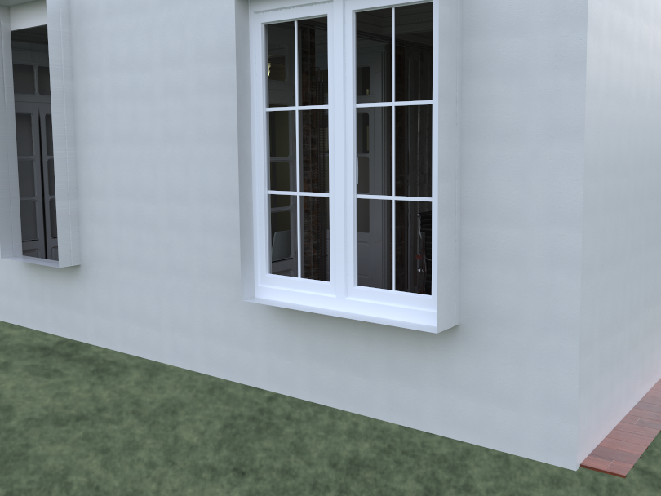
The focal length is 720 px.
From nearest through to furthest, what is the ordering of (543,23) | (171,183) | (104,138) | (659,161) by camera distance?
(543,23) → (659,161) → (171,183) → (104,138)

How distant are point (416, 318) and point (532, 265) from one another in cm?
75

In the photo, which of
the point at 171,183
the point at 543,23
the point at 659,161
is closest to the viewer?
the point at 543,23

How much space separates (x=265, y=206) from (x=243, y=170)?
0.28 meters

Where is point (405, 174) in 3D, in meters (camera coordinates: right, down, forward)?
(0.79, -0.77, 7.62)

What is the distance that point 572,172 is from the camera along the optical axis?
365 centimetres

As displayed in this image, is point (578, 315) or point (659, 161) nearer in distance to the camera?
point (578, 315)

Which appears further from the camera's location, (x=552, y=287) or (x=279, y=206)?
(x=279, y=206)

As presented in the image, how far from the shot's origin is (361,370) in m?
4.65

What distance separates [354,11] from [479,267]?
1675mm

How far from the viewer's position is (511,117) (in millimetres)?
3816

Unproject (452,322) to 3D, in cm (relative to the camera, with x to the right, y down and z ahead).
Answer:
(69, 42, 410)

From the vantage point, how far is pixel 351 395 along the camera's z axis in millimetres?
4731

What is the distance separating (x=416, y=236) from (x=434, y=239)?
260 inches

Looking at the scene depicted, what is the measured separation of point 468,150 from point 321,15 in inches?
49.8

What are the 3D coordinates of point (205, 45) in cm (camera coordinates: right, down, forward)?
(-90, -146, 519)

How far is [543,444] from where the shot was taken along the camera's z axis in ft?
12.9

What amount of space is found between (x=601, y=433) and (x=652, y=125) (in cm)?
200

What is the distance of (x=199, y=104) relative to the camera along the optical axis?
17.4 ft

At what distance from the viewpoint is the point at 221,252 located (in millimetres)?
5328

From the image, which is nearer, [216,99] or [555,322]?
[555,322]

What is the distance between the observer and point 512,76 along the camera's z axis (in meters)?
3.78

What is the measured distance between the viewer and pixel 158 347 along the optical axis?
19.4 ft
